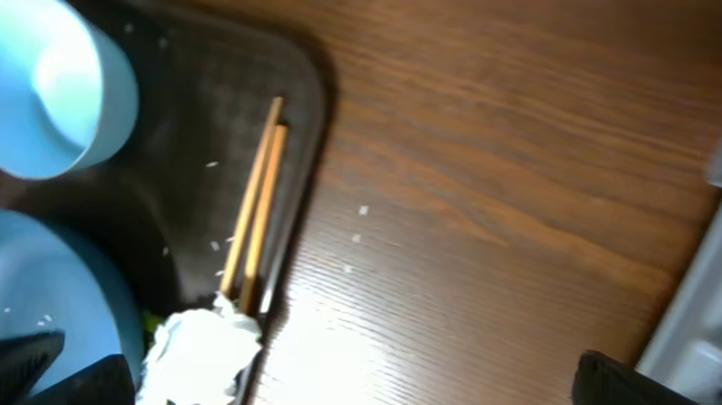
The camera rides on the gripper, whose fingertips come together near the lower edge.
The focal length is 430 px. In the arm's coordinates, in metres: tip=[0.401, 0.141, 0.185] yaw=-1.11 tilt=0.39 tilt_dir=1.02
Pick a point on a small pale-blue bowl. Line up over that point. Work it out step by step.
Small pale-blue bowl: pixel (47, 79)
Going straight down, the gripper lands at: (421, 258)
Offset right in the image ≈ -0.287 m
Offset up in the image ≈ 0.130 m
Image right, in the arm's axes = (cos(yaw), sin(yaw)) = (cos(-1.11), sin(-1.11)) = (0.445, -0.896)
Image up, in the arm's axes = (-sin(yaw), cos(yaw)) = (0.896, 0.445)
Move = offset right * image right + offset up * image up = -0.287 * (0.445, -0.896) + 0.130 * (0.896, 0.445) = (-0.011, 0.315) m
New position = tip + move = (0.401, 0.141) + (-0.011, 0.315) = (0.390, 0.456) m
Distance to move = sqrt((-0.011)^2 + 0.315^2) = 0.315 m
Already lined up (within 0.02 m)? 0.315 >= 0.02, so no
